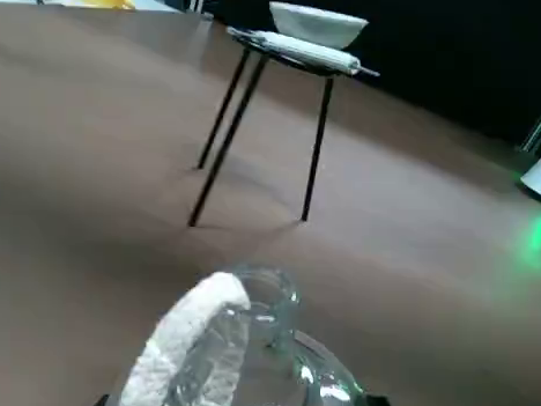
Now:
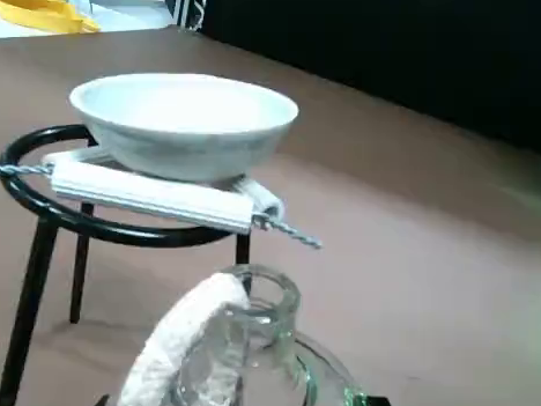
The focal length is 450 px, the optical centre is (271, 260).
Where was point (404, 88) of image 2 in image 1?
[391, 78]
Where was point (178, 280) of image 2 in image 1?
[250, 161]
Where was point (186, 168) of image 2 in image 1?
[321, 35]
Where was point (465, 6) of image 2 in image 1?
[446, 9]
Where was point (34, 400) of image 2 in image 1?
[191, 193]
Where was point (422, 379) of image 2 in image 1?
[408, 229]
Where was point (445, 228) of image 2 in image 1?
[424, 169]
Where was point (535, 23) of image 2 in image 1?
[504, 28]
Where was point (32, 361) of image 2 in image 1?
[183, 179]
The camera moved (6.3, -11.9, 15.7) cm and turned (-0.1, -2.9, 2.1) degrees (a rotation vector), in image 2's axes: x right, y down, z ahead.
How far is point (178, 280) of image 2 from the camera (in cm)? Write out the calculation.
Match in image 1: (250, 161)
Lens distortion: small
Corrected for the turn = (250, 161) rotated by (0.1, 2.9, -2.1) degrees = (269, 161)
Shift in y = 161 - 280 = -119 px
Pixels from centre = 161 - 260 = -99 px
Depth = (focal length · move down - pixels from centre · move ahead) / shift = (450 · (-11.9) - (-99) · 15.7) / (-119) = (-5355 - (-1554.3)) / (-119) = -3800.7 / (-119) = 31.9 cm
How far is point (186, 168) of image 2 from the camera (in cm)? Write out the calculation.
Match in image 1: (321, 35)
Lens distortion: small
Corrected for the turn = (321, 35) rotated by (0.1, 2.9, -2.1) degrees = (336, 30)
Shift in x = 336 - 186 = 150 px
Pixels from centre = 336 - 271 = 65 px
Depth = (focal length · move right - pixels from centre · move ahead) / shift = (450 · 6.3 - 65 · 15.7) / 150 = (2835 - 1020.5) / 150 = 1814.5 / 150 = 12.1 cm
